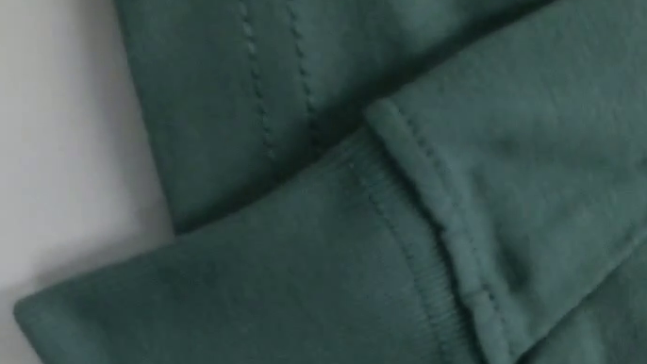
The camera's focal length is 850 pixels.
From the lens, the surface at (569, 152) is about 0.110 m away.
As far as I can tell, the surface at (206, 203) is 0.112 m from the camera.
The surface at (626, 271) lies at roughly 0.117 m from the camera.
The vector from the surface at (192, 360) to the surface at (206, 203) has a length of 0.021 m.
